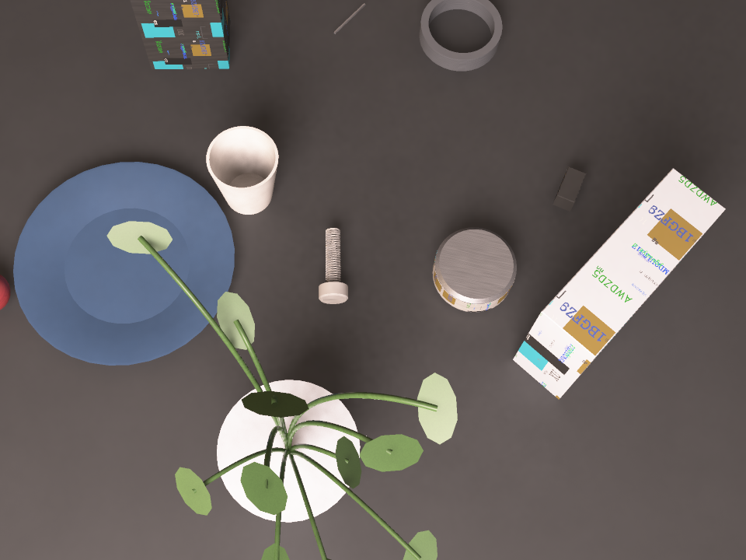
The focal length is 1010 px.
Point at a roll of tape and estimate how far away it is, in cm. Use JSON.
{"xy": [456, 57], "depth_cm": 113.9}
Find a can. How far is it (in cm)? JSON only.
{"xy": [474, 269], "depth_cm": 103.8}
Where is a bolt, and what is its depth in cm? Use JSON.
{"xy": [332, 267], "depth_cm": 104.7}
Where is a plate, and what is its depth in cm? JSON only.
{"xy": [114, 285], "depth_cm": 105.1}
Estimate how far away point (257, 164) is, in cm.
108.4
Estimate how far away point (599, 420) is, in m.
1.023
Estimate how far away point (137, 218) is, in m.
1.078
